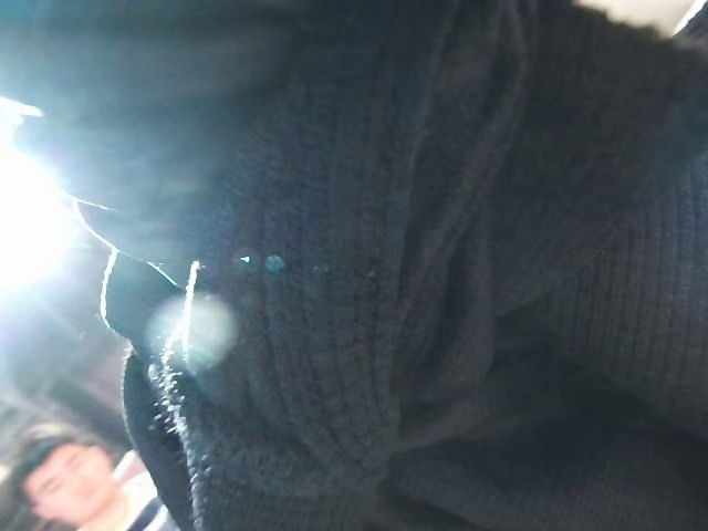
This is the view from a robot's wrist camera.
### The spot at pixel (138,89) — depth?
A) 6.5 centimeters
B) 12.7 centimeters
A

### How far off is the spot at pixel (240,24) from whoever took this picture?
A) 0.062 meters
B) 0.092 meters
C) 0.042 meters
A

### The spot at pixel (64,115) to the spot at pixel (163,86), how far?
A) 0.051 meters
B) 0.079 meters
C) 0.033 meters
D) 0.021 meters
D

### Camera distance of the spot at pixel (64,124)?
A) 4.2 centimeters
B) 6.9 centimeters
B

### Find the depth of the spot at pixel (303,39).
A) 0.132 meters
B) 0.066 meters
B

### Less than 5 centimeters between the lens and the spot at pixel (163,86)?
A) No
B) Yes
A

